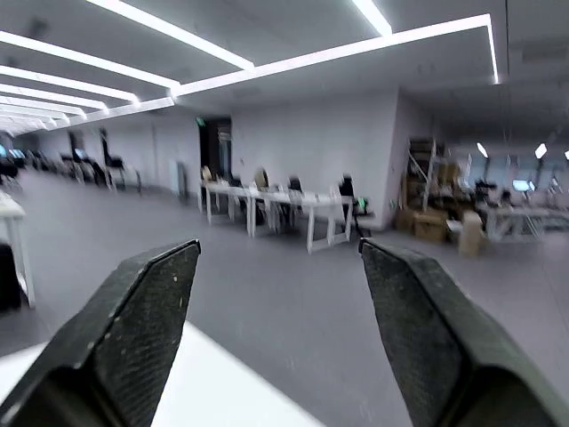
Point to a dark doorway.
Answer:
[216,152]

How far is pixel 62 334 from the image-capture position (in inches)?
2.14

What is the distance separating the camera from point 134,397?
6.1cm

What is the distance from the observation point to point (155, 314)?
0.227 feet

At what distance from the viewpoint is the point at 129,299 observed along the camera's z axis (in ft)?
0.198

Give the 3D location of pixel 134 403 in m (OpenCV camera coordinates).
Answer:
(-0.033, 0.039, 0.061)

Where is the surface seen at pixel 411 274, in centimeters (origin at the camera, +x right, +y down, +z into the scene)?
(3.2, 1.1, 6.7)

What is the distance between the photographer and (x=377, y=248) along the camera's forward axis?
0.284 feet

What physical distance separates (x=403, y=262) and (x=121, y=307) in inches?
2.68

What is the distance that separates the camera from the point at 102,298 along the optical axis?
2.38 inches

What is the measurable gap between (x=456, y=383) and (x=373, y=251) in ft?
0.142

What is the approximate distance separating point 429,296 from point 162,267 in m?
0.067

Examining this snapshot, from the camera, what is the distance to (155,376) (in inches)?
2.70

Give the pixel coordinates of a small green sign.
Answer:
(199, 123)

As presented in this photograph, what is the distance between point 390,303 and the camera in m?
0.077
